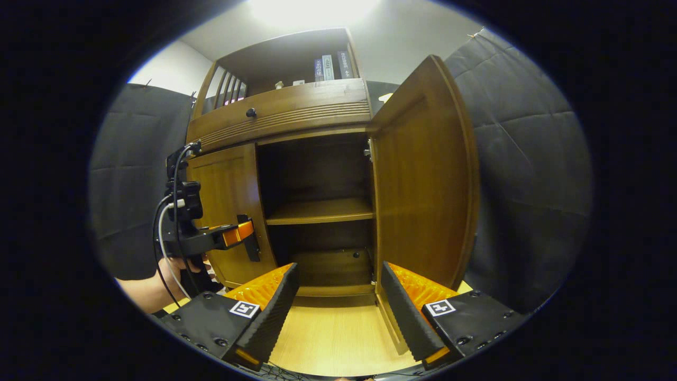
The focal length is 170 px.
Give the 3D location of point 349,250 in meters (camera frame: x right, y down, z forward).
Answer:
(0.050, 0.306, 0.785)

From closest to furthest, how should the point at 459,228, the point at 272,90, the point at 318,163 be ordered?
the point at 459,228 < the point at 272,90 < the point at 318,163

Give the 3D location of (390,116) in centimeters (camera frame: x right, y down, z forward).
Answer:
(7.3, -12.8, 21.4)

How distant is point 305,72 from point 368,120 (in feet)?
2.223

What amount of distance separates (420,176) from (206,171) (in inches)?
20.18

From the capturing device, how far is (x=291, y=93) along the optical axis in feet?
1.142

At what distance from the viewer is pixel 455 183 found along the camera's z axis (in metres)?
0.110

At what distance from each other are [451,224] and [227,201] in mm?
477

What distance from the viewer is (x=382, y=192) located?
12.98 inches

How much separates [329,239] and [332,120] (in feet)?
2.102

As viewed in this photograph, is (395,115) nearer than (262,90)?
Yes

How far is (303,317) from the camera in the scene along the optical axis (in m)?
0.427

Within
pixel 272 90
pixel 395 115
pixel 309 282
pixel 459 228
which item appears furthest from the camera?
pixel 309 282

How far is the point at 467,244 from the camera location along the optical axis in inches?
3.85

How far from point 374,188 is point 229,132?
0.410 meters

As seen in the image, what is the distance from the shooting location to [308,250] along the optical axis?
0.815 metres

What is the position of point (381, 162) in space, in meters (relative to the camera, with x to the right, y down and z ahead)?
(0.079, -0.069, 0.307)

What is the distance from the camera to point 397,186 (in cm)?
24.4

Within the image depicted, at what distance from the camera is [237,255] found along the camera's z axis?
41.5 cm

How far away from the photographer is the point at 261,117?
0.354 meters

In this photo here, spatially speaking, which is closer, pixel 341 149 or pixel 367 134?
pixel 367 134

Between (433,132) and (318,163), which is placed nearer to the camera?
(433,132)

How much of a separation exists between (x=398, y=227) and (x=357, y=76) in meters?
0.481
